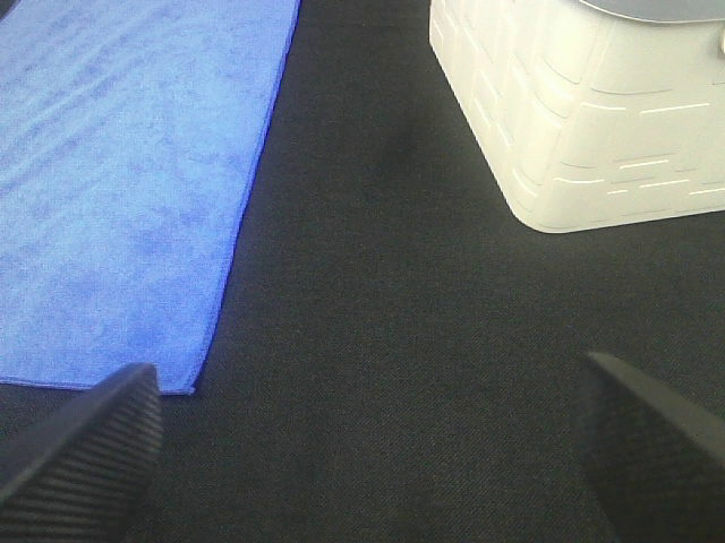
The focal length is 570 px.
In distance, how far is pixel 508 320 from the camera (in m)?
0.40

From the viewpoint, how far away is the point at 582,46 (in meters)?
0.31

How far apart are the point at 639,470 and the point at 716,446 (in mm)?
19

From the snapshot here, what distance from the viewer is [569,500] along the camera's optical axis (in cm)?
32.8

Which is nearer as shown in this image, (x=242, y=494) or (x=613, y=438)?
(x=613, y=438)

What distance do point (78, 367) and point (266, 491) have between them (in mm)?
148

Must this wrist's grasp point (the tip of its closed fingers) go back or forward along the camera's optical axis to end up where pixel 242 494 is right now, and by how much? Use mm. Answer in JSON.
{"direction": "forward", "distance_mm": 205}

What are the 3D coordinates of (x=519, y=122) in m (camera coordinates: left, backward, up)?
(-0.111, -0.403, 0.092)

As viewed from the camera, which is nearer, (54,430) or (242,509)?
(54,430)

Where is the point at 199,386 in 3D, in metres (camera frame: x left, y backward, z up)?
(0.104, -0.363, -0.086)

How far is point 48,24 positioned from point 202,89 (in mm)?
195

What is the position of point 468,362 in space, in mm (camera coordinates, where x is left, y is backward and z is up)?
(-71, -379, -74)

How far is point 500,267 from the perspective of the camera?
0.43m

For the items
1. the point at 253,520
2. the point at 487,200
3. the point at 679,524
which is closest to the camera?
the point at 679,524

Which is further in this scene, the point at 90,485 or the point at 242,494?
the point at 242,494

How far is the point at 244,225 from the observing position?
0.44 metres

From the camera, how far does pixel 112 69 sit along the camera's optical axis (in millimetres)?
548

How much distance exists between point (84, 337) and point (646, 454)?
0.37 meters

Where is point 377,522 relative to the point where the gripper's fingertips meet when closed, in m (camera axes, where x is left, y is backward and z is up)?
(-0.008, -0.198, -0.120)

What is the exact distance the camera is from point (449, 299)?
1.340 ft

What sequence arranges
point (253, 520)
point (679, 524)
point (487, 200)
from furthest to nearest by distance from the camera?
point (487, 200) > point (253, 520) > point (679, 524)

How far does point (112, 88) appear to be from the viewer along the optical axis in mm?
531

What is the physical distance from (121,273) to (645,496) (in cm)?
38.7

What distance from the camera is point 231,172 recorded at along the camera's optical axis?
477mm

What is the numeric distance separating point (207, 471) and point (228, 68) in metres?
0.39

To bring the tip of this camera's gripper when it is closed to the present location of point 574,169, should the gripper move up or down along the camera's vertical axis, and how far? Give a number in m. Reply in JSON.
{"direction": "up", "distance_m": 0.086}

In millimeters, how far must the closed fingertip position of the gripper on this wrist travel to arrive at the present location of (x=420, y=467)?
240
